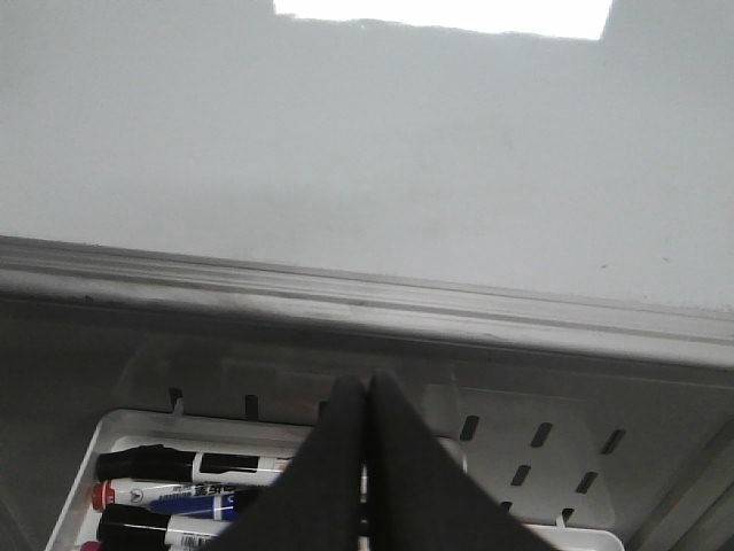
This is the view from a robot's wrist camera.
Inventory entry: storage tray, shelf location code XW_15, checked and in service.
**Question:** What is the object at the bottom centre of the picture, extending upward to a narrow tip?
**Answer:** It appears to be a dark, blurry gripper finger.

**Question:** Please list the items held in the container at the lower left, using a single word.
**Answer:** Markers

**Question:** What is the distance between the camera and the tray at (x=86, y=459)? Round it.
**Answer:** 0.29 meters

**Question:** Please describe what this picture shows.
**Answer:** The picture shows a dark, blurry gripper in front of a white plastic tray of markers, which lies below a glossy pale surface with a metallic edge.

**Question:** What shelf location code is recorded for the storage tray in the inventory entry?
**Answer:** The recorded shelf location code is XW_15.

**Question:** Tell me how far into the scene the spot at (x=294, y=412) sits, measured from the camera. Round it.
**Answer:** 0.32 meters

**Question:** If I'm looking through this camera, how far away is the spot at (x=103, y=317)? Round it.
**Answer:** 0.19 meters

